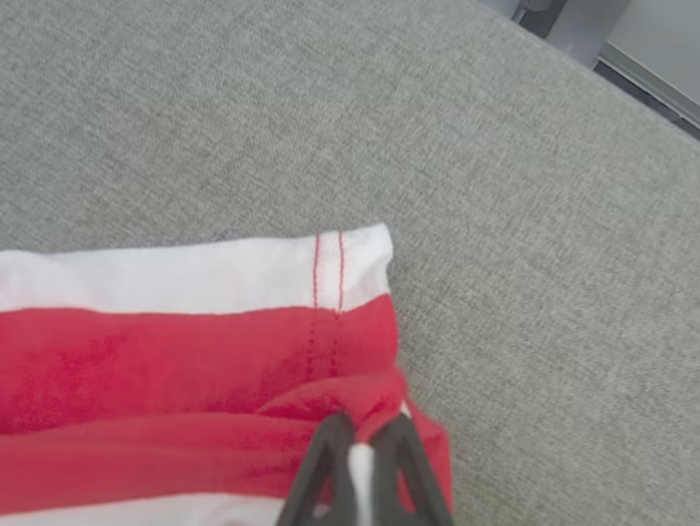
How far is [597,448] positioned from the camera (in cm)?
14.9

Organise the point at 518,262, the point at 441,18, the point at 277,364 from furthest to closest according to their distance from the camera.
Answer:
the point at 441,18
the point at 518,262
the point at 277,364

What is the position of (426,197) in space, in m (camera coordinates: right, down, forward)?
(0.020, -0.016, 0.171)

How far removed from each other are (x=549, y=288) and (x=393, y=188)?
48 mm

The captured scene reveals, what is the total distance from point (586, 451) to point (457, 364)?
0.123ft

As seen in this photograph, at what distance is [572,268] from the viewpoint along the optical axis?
169 millimetres

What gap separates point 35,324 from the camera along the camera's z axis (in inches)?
5.49

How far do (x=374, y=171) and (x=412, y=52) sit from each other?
0.042 metres

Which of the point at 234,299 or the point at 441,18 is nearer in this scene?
the point at 234,299

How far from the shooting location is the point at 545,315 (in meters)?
0.162

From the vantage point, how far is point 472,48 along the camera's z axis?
0.641 feet

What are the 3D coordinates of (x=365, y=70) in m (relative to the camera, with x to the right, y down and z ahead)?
(0.004, -0.052, 0.187)

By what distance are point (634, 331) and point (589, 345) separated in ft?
0.045

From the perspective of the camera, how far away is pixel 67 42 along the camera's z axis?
178 millimetres

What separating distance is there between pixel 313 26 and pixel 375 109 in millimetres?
32

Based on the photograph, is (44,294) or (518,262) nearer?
(44,294)

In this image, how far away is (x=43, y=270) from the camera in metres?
0.147

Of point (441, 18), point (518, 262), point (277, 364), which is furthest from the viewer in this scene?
point (441, 18)

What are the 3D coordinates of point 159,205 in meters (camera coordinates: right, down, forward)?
(-0.047, -0.014, 0.161)

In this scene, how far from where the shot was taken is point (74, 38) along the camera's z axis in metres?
0.179

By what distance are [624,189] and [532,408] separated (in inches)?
2.77

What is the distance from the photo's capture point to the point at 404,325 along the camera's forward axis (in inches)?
6.12

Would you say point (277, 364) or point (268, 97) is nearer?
point (277, 364)
